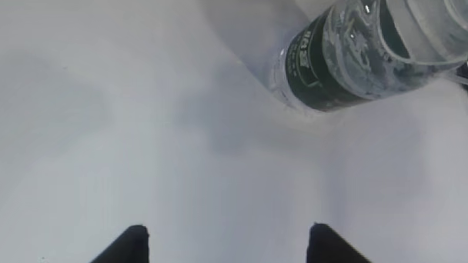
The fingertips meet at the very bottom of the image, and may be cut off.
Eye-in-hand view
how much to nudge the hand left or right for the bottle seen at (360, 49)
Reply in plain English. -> 6.1 centimetres to the right to line up with the bottle seen at (360, 49).
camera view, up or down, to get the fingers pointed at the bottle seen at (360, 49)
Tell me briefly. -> Up from the camera's view.
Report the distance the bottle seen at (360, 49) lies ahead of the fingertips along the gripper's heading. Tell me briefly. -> 8.1 centimetres.
